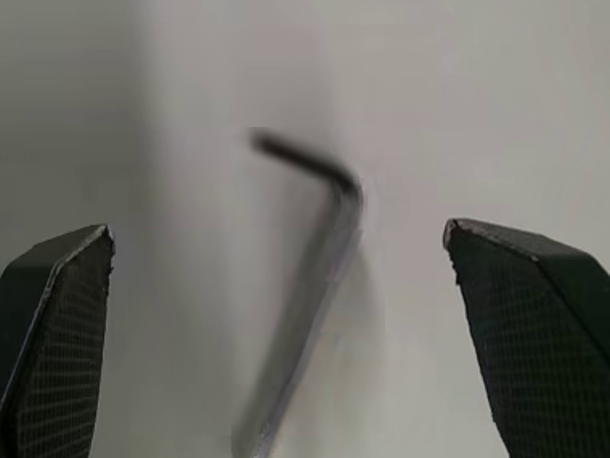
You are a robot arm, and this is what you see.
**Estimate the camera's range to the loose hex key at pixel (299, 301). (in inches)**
5.4 inches

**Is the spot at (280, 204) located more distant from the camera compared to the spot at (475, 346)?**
yes

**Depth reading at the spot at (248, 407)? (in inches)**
5.1 inches

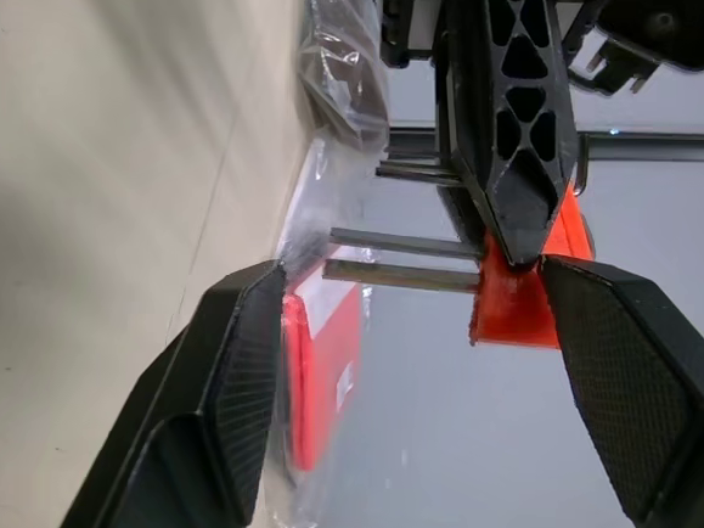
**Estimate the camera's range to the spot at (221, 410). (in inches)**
2.5 inches

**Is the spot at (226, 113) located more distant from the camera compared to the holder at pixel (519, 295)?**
yes

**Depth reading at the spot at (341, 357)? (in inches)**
19.9 inches

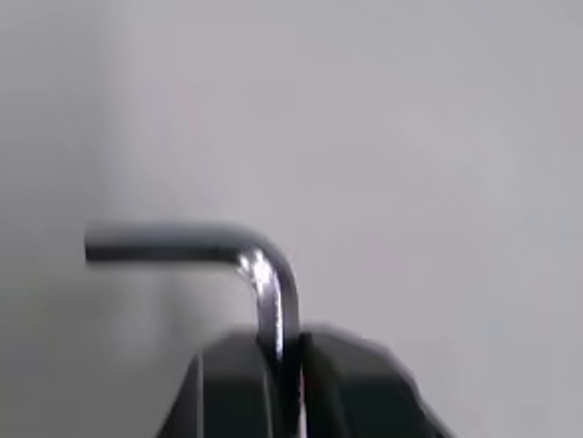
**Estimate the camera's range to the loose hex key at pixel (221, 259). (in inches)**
4.3 inches

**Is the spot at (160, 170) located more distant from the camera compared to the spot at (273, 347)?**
yes

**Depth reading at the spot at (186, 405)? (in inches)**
2.9 inches

